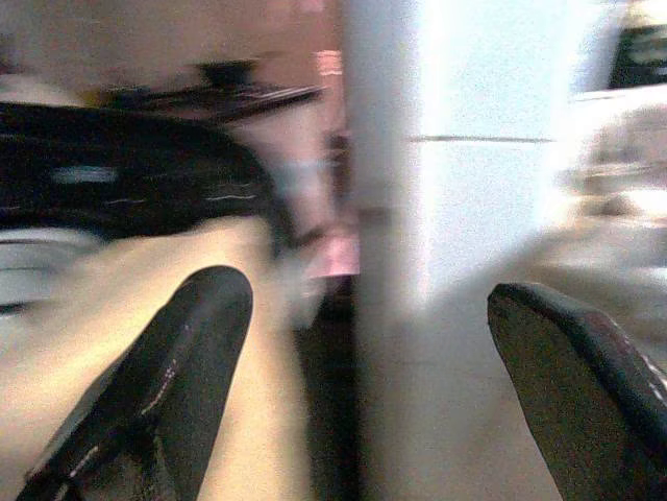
Distance from camera: which is greater, the surface at (522,389) or the surface at (426,23)? Reply in plain English.
=> The surface at (426,23), I'd say.
Taking depth into account, what's the distance between the surface at (207,454) and the surface at (426,23)? I need it in centimeters. Reply in plain English.
=> About 36.8 cm, straight-line.
How distant is the surface at (438,48) from the surface at (522,389)? I need it in centimeters. Reply in plain English.
=> approx 33.7 cm
The surface at (207,454) or the surface at (398,138): which one is nearer the camera? Reply in plain English.
=> Going with the surface at (207,454).
Tell me: the surface at (594,368) or the surface at (415,168), which is nearer the camera? Reply in plain English.
=> The surface at (594,368) is closer to the camera.
Estimate the camera's range to the surface at (438,48). I need it in centimeters. Reply in plain English.
=> Close to 35.3 cm.
